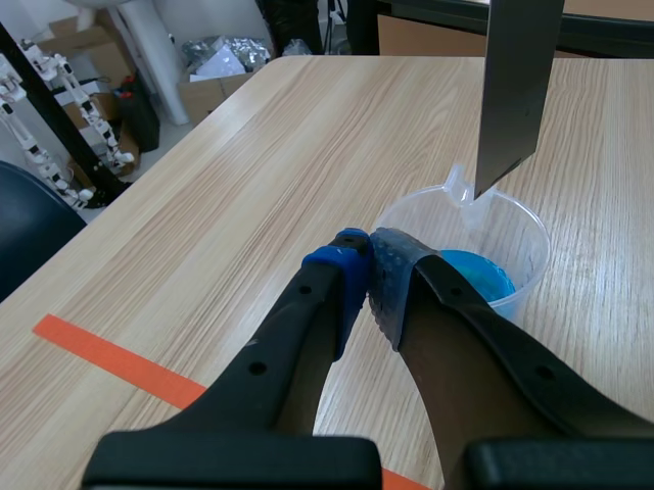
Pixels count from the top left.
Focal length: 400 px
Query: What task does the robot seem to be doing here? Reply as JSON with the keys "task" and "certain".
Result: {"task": "handling or reaching for a clear plastic container with something blue in it", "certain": false}
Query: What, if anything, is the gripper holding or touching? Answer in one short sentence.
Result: The gripper's fingertips are closed together right by the clear container, but it isn't clear whether they are gripping its rim or anything else.
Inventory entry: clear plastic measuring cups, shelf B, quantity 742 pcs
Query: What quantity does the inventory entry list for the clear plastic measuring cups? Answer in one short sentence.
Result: The entry lists 742 pcs.
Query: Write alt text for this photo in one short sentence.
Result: A black gripper with blue-wrapped fingertips reaches over a wood-grain table beside a clear plastic container with something blue inside.
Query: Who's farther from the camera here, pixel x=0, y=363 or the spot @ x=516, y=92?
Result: pixel x=0, y=363
